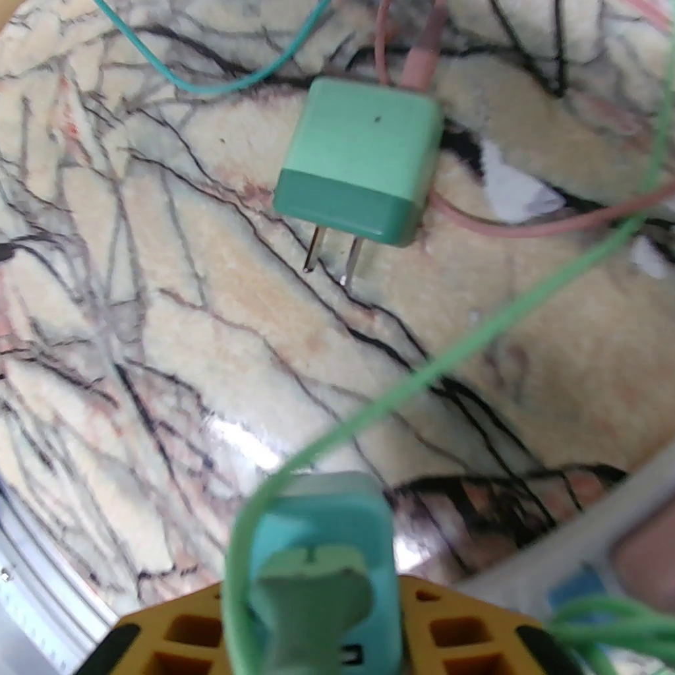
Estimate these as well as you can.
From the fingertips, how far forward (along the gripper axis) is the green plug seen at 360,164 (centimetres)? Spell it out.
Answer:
Six centimetres.
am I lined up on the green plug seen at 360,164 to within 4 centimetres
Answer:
No.
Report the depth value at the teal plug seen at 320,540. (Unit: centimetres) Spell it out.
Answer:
Six centimetres.
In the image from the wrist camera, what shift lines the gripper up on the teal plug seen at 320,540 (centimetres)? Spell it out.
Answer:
Left zero centimetres, up three centimetres.
